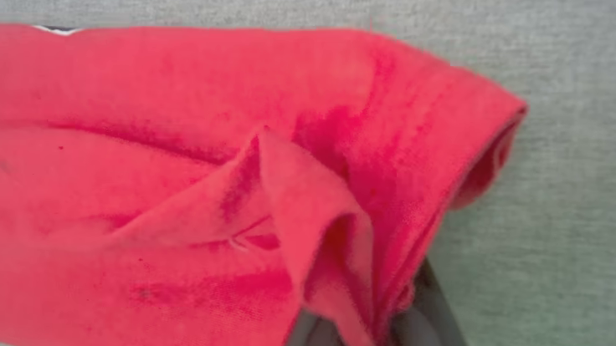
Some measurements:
Question: Need to know the nearer one: the surface at (535, 27) or the surface at (131, 124).
Answer: surface at (535, 27)

Question: Give me the depth of the surface at (218, 42). (Unit: centimeters) Number only.
Answer: 13.7

Question: I'd like to know which is nearer the camera: the surface at (589, 30) or the surface at (145, 33).
Answer: surface at (589, 30)

Question: Tell me the distance from the viewpoint to the surface at (281, 122). (Unit: centimeters) Number only.
Answer: 12.5

Question: How far is the surface at (281, 122) from the surface at (218, 42) (centimeters)? Number only.
Answer: 3.5

Question: How long would a straight line from the surface at (166, 292) to the surface at (535, 27) be (centimeters)? Number only.
Answer: 14.7

Question: What's the distance from my viewpoint to the surface at (166, 292) (centimeters)? Number only.
Answer: 15.1

